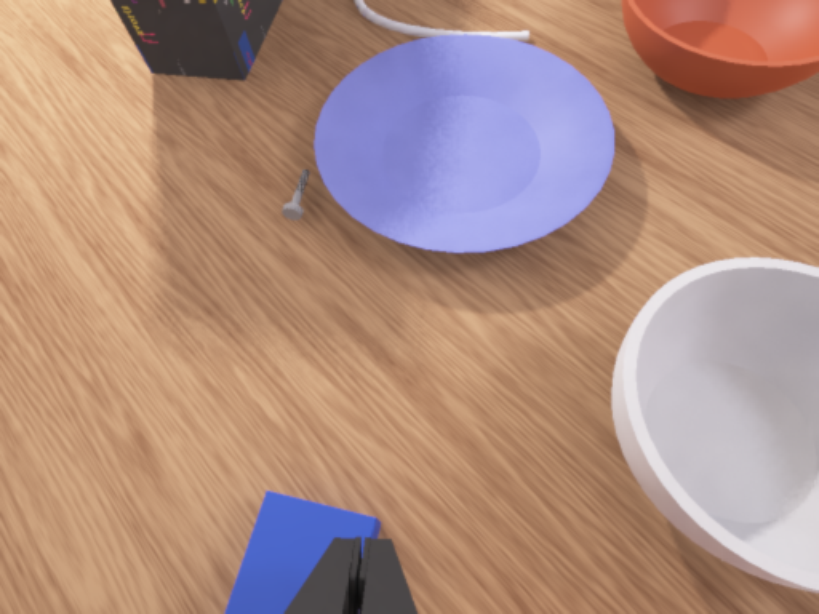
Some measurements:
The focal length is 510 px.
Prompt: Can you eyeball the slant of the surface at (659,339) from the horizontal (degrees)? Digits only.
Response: 61

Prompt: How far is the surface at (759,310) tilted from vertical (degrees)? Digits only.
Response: 21

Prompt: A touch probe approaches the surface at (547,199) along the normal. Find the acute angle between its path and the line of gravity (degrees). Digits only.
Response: 25

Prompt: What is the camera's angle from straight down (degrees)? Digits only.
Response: 28

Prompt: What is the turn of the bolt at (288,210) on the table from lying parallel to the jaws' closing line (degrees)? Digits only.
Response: 82

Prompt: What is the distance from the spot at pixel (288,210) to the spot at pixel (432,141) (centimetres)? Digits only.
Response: 8

